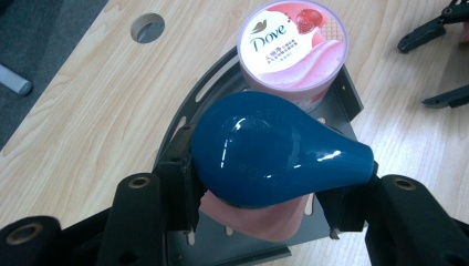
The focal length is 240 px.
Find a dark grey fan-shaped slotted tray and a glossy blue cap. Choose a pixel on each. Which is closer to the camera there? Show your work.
Dark grey fan-shaped slotted tray: pixel (219, 248), depth ≈ 23.7 cm
Glossy blue cap: pixel (271, 157), depth ≈ 7.4 cm
Compare the depths: 7.4 < 23.7
Closer to the camera: glossy blue cap
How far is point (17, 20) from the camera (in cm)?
123.4
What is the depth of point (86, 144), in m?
0.291
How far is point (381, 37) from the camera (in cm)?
27.7
